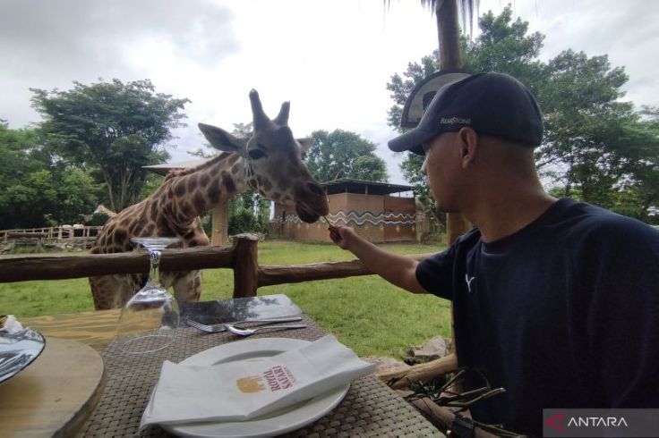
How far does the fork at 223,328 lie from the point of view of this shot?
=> About 62.2 cm.
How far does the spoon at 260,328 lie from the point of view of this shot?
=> About 62.0 cm.
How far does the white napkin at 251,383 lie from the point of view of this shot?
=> About 42.5 cm.
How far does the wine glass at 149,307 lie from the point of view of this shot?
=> About 66.2 cm.
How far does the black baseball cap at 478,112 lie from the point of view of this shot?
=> About 53.8 cm.
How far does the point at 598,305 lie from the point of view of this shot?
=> About 40.7 cm.
